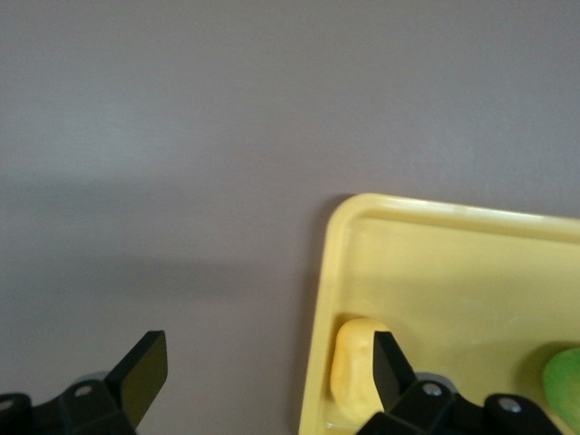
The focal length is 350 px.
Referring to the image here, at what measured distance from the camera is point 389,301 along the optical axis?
0.332 m

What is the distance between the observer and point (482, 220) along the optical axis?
0.983ft

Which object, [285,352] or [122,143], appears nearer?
[122,143]

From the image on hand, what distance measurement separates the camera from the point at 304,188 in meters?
0.319

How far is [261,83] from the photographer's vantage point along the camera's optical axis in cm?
30.9

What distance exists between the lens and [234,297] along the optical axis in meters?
0.335

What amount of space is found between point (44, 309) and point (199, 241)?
172mm

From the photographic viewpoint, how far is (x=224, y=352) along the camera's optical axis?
13.48 inches

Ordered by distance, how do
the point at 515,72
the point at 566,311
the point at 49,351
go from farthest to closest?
the point at 49,351 → the point at 566,311 → the point at 515,72

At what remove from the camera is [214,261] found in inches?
13.02

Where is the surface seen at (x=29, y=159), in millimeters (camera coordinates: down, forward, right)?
(-58, 324, -245)

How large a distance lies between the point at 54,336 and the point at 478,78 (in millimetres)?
467

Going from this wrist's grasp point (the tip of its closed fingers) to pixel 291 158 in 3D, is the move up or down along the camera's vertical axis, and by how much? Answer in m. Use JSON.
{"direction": "up", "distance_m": 0.119}

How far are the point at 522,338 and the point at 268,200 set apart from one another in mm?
274

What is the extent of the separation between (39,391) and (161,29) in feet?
1.227

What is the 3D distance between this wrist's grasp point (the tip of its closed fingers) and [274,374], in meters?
0.201

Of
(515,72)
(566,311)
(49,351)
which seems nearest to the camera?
(515,72)

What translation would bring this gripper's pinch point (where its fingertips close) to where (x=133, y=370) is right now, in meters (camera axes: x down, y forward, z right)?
(-0.011, -0.044, -0.045)

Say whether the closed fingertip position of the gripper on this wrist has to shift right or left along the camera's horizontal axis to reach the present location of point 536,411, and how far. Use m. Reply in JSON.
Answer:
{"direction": "right", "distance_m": 0.076}

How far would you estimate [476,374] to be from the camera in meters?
0.338

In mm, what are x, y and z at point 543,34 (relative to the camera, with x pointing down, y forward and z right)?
(-159, 297, 213)

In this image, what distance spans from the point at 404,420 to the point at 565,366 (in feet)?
1.016

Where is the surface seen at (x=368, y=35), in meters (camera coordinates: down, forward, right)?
(-0.160, 0.301, 0.065)

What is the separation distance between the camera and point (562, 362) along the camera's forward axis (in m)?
0.310

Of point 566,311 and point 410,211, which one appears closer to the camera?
point 410,211

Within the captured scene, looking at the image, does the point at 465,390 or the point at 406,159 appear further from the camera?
the point at 465,390

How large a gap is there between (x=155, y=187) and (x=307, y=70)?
17.3 centimetres
